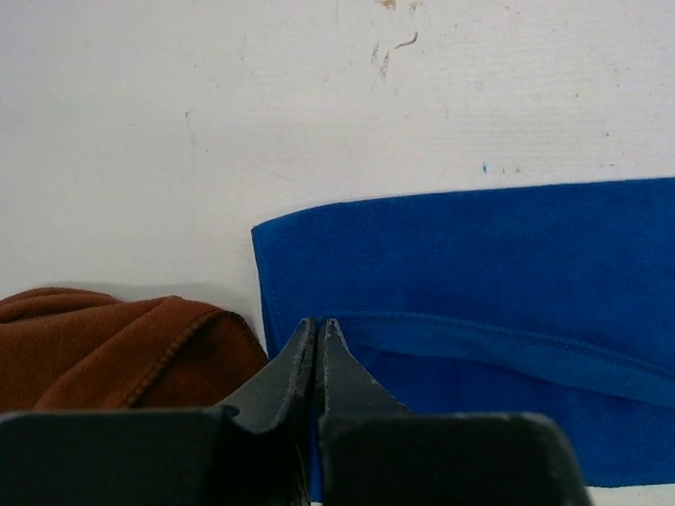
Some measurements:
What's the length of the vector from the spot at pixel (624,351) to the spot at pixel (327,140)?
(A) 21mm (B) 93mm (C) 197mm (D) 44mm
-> C
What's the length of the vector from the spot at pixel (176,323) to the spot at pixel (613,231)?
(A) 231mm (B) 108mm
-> A
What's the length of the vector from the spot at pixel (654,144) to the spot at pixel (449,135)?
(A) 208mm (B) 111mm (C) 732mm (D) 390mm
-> B
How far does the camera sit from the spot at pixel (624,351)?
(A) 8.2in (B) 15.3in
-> A
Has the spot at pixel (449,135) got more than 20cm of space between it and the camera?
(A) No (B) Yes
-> B
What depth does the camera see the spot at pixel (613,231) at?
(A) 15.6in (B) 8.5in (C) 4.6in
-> B
